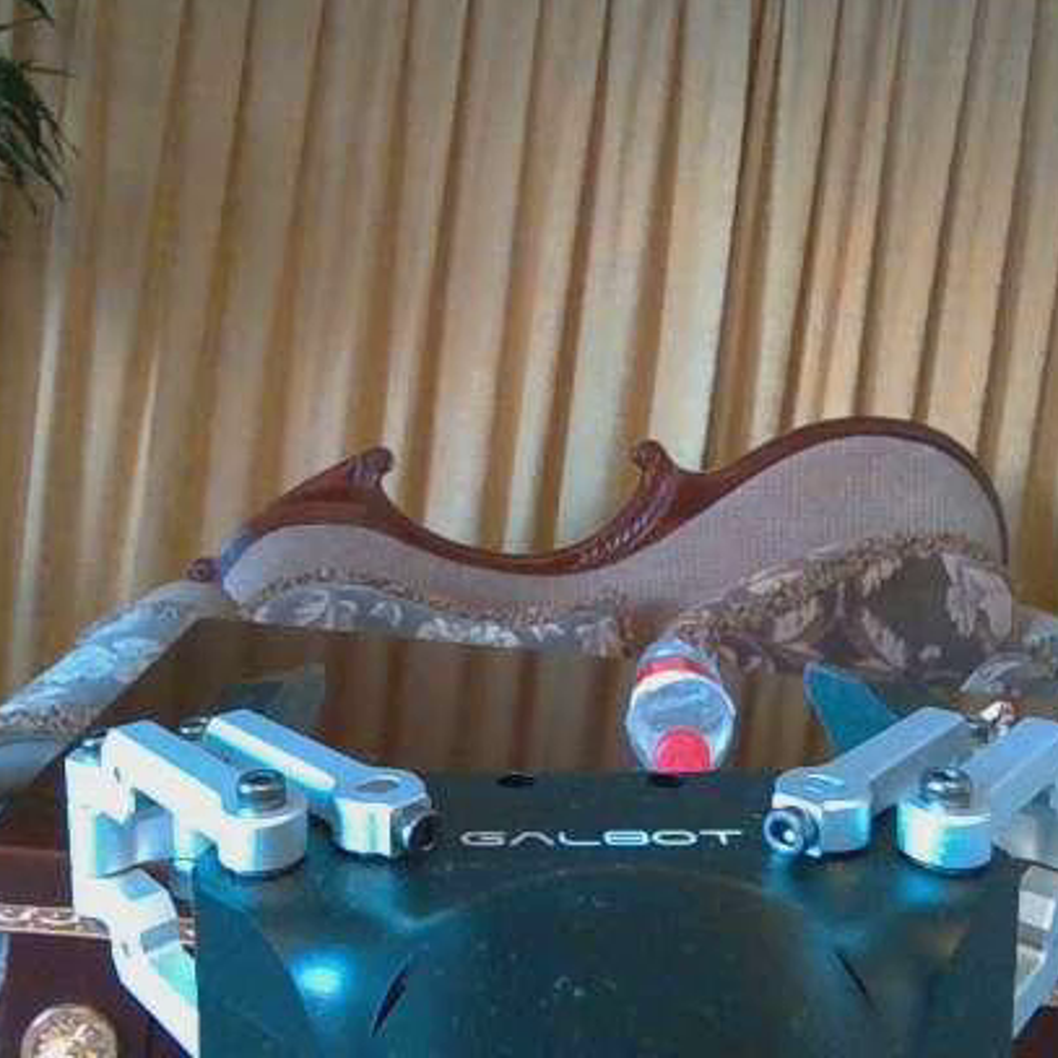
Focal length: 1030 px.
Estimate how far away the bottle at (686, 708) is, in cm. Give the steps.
Actual size ~ 7.2 cm
Edge pixels: (627, 699), (738, 717)
Size in pixels = sqrt((738 - 627)**2 + (717 - 699)**2) = 112 px
Distance = focal length * actual size / size in pixels = 1030 * 7.2 / 112 = 66.2 cm
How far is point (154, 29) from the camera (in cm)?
249.8
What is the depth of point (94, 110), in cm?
249.3
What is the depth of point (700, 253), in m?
2.64
